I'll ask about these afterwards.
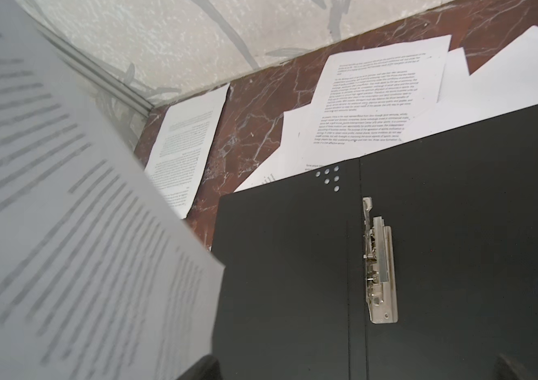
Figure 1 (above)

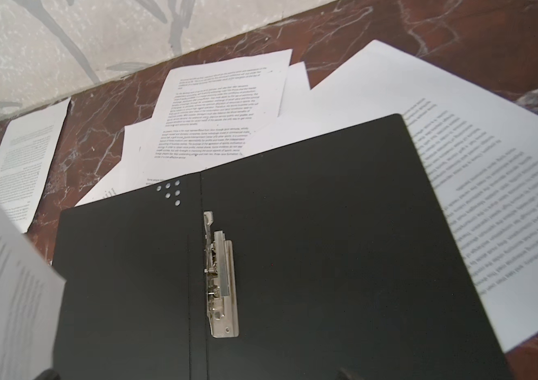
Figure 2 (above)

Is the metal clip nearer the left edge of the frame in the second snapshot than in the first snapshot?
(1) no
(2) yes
2
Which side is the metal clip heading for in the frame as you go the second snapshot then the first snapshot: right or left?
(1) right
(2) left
1
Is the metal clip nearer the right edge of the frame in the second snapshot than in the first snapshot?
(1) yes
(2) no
2
